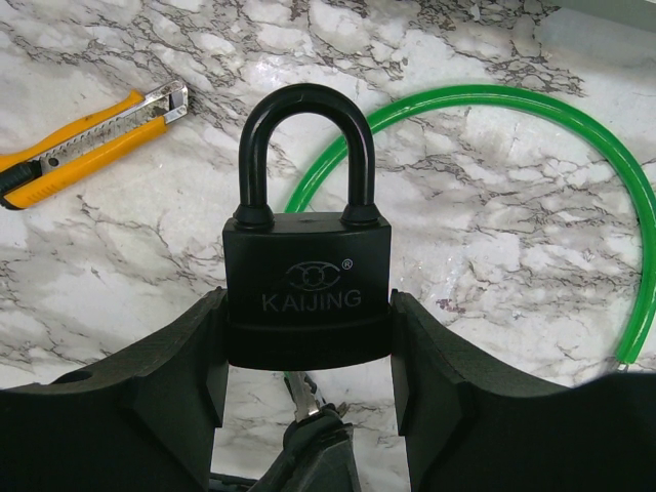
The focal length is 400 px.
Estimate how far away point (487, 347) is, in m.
0.325
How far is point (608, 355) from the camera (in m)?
0.335
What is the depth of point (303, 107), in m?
0.121
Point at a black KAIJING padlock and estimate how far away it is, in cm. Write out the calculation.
Location: (309, 274)
Opposite edges: (306, 84), (306, 369)
Apparent size = 369 - 84 = 285 px
Physical size ≈ 8.9 cm
Distance from the camera = focal length × physical size / apparent size = 400 × 8.9 / 285 = 12.5 cm
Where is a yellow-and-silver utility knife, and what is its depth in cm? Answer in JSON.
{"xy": [94, 140], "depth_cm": 24.1}
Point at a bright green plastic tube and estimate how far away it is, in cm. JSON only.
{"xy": [534, 103], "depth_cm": 25.4}
